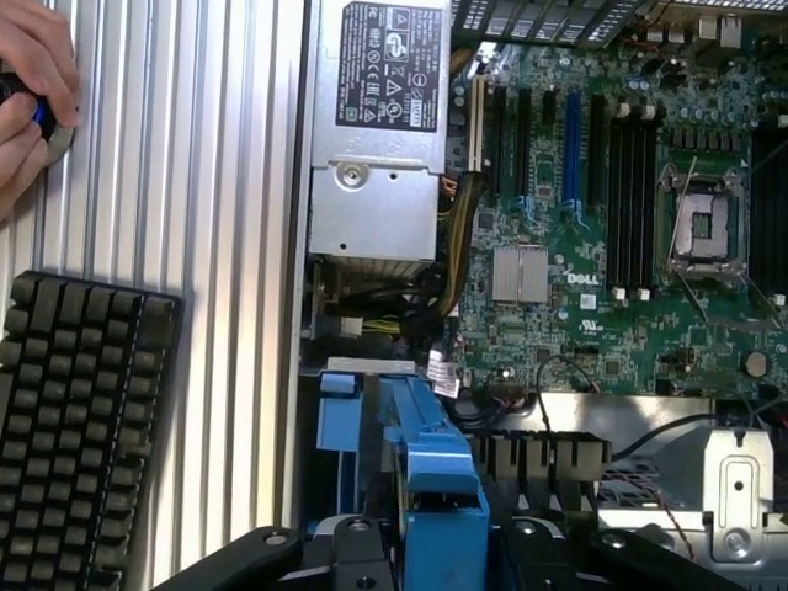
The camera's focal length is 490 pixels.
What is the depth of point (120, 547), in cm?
35.2
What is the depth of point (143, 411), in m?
0.354
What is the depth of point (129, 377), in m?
0.360
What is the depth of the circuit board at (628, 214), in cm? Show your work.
Physical size ≈ 28.1 cm
Edge pixels: (620, 394), (637, 49)
Apparent size = sqrt((637 - 620)^2 + (394 - 49)^2) = 345 px
Depth = focal length * physical size / apparent size = 490 * 28.1 / 345 = 39.9 cm
